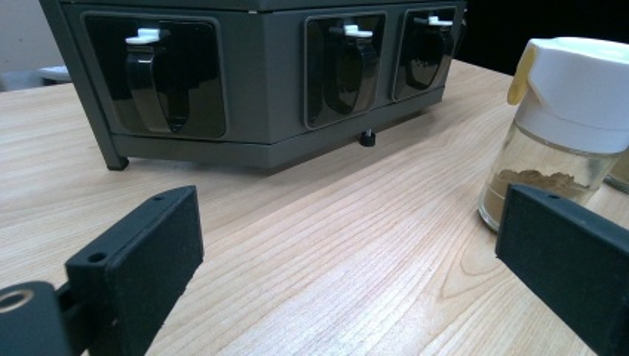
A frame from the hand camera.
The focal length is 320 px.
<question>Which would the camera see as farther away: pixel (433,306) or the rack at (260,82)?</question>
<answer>Looks like the rack at (260,82).</answer>
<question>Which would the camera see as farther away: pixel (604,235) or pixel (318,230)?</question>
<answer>Looks like pixel (318,230).</answer>
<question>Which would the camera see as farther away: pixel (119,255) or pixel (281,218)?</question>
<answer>Looks like pixel (281,218).</answer>
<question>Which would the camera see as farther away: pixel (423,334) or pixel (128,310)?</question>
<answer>Looks like pixel (423,334).</answer>
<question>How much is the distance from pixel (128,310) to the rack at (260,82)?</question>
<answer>The distance is about 185 mm.</answer>
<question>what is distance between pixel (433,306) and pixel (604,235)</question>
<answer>About 135 mm apart.</answer>
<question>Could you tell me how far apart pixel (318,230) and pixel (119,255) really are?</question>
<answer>Roughly 176 mm.</answer>
